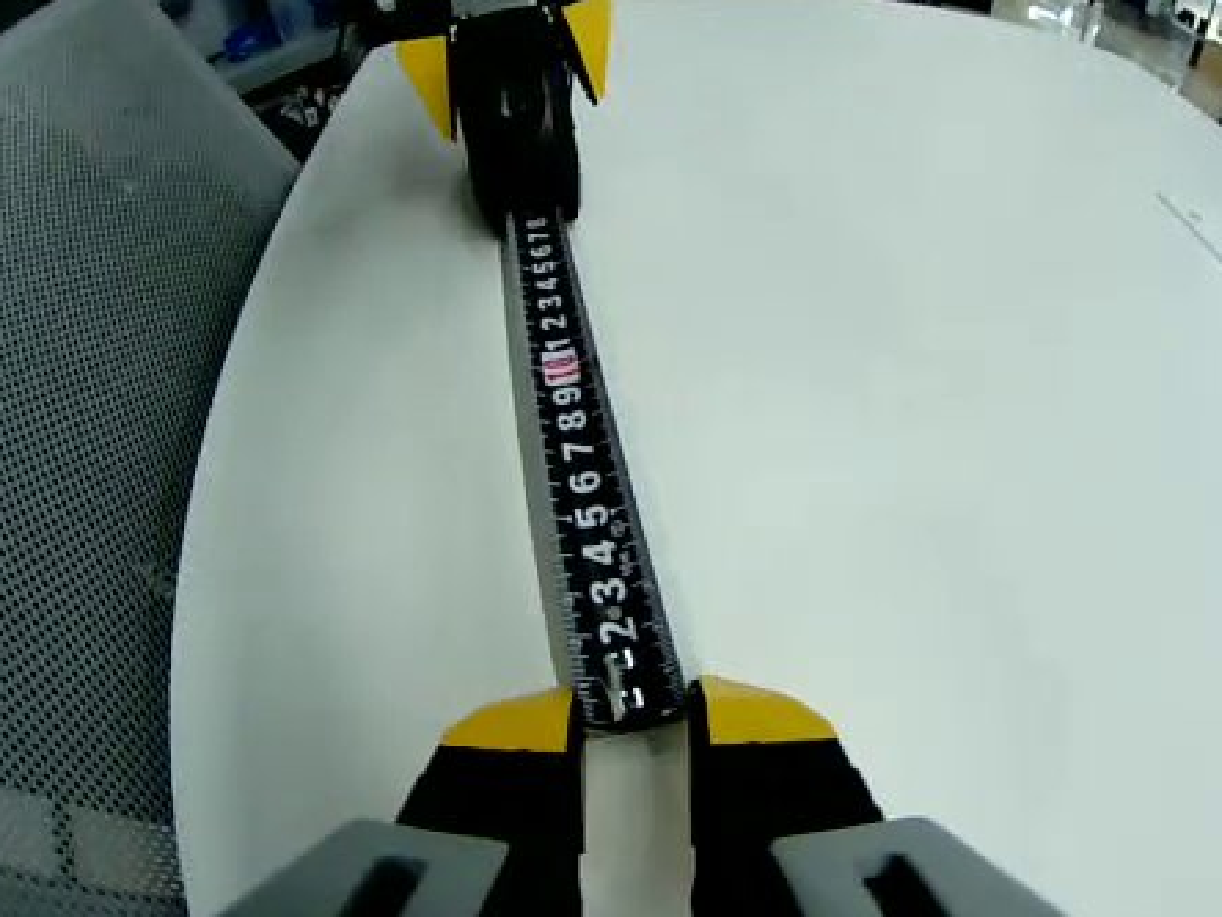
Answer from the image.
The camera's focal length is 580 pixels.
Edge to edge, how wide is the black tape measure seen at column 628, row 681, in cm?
2.5 centimeters

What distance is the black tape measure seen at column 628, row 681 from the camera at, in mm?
116 millimeters

